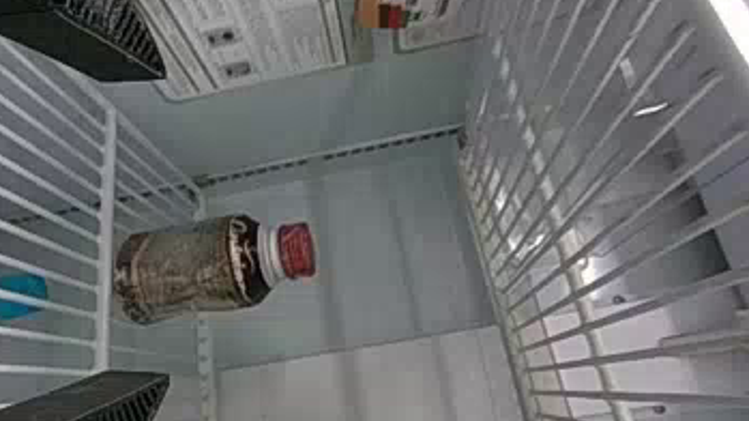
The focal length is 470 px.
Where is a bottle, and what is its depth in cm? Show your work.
Pixel: (196, 267)
Edge pixels: (115, 281), (314, 249)
Size in pixels = √((314 - 115)² + (281 - 249)²) = 202 px
Real size ≈ 12.9 cm
Depth = focal length · real size / size in pixels = 470 · 12.9 / 202 = 30.0 cm
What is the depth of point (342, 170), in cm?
49.1
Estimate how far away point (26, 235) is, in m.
0.24
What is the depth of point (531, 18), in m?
0.24
